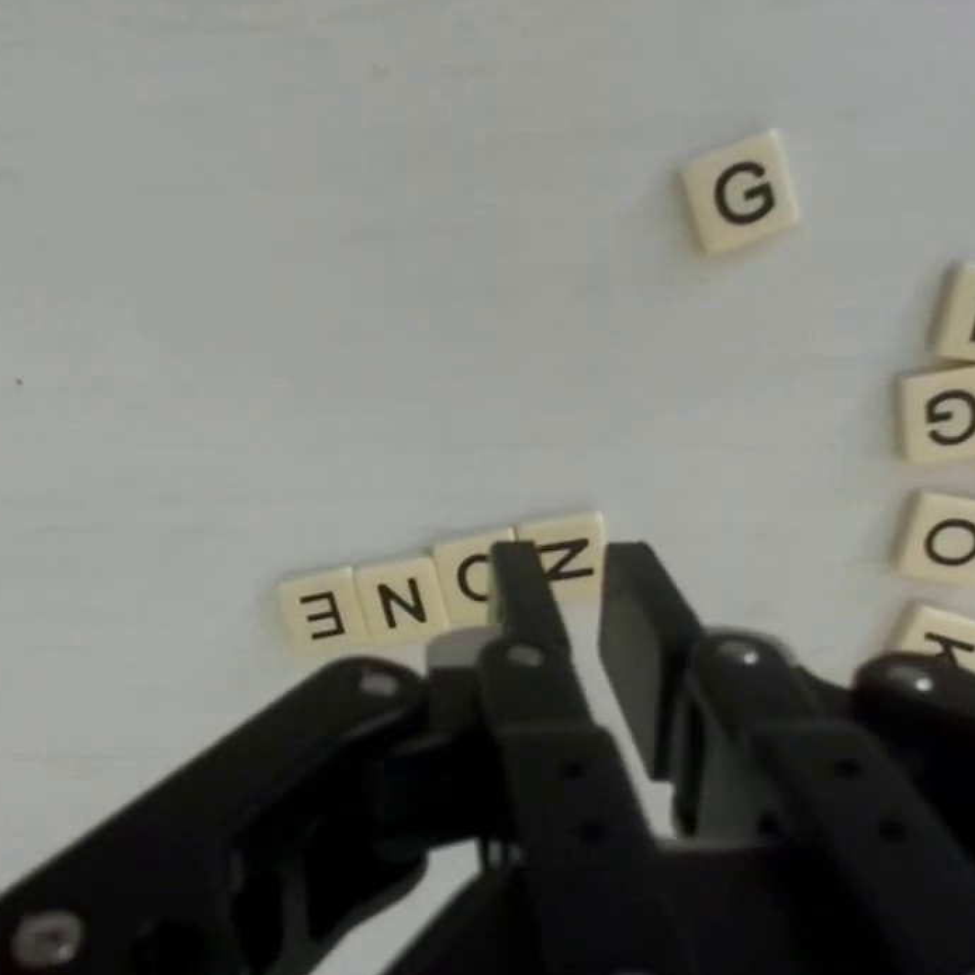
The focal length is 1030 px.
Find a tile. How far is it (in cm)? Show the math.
Pixel: (737, 179)
Endpoints: (691, 212), (788, 175)
Apparent span = √((788 − 691)² + (212 − 175)²) = 104 px
Physical span ≈ 1.9 cm
Depth = focal length × physical span ÷ apparent span = 1030 × 1.9 ÷ 104 = 18.8 cm
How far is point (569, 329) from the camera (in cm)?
21.7
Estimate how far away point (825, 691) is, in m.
0.127
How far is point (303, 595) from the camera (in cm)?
24.3
